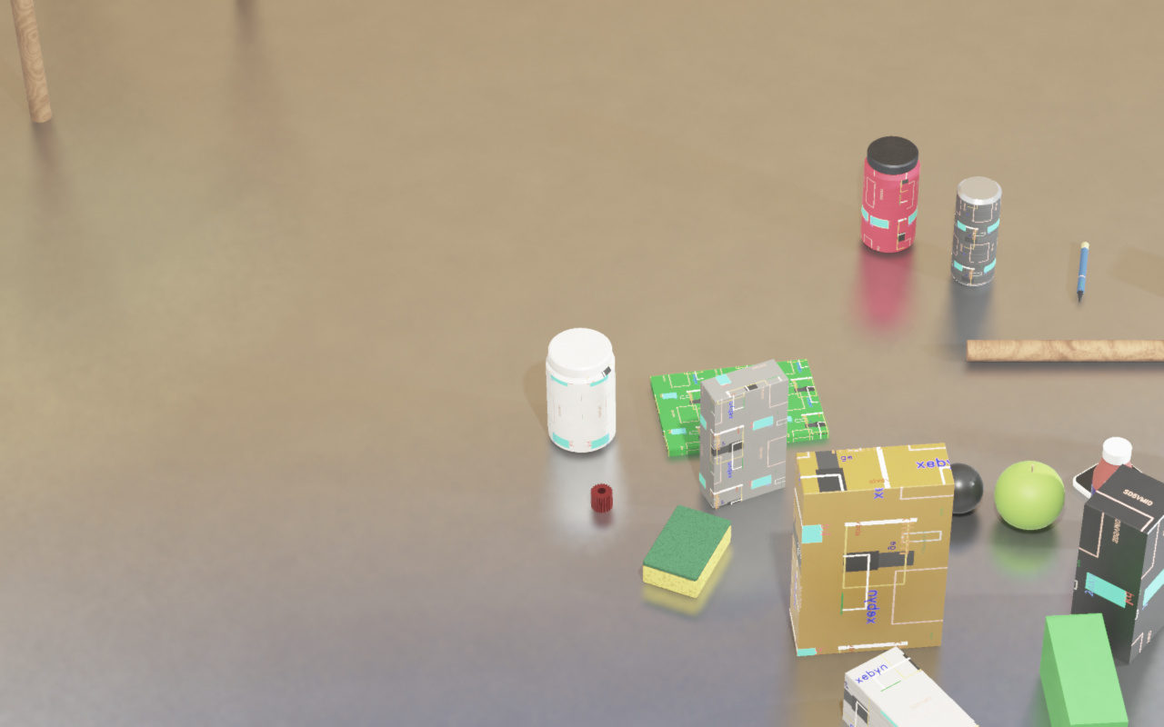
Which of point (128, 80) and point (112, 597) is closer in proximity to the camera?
point (112, 597)

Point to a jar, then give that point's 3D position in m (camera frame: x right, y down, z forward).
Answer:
(580, 390), at (-0.002, 0.030, 3.464)

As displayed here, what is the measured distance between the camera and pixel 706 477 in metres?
3.453

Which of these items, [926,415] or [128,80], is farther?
[128,80]

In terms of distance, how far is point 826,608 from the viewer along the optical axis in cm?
324.6

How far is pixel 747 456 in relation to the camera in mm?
3428

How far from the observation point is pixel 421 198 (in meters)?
3.892

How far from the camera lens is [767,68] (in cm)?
408.5

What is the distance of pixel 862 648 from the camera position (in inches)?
129.59

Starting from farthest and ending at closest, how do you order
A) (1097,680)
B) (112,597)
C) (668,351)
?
(668,351), (112,597), (1097,680)

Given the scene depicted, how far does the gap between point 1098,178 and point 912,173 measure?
30.9 centimetres

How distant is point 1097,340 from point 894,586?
55.1 cm

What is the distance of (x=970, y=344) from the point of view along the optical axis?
11.894 ft

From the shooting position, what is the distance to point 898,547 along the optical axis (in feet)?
10.479

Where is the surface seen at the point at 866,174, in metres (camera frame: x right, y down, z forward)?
(0.344, -0.230, 3.734)

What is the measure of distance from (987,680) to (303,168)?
1.192 meters

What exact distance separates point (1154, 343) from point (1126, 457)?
1.099ft

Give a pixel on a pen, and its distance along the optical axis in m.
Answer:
[1082, 270], 3.749 m

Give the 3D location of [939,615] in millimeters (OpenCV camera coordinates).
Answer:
(379, 267, 3267)
